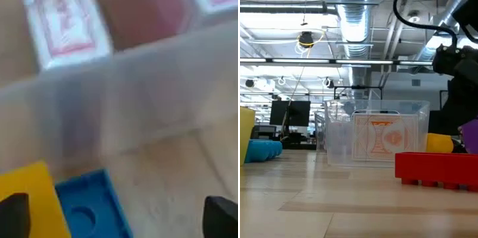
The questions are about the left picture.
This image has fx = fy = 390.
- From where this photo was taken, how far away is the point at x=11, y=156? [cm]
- 14.2 centimeters from the camera.
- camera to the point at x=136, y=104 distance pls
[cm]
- I'd estimate 13.1 centimeters.
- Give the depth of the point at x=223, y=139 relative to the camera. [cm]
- Its depth is about 17.2 centimeters.
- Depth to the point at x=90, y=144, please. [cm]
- It's 15.7 centimeters away.
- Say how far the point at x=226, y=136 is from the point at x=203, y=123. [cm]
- The distance is about 1.1 centimeters.
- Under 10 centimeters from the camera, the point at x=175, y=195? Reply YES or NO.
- NO
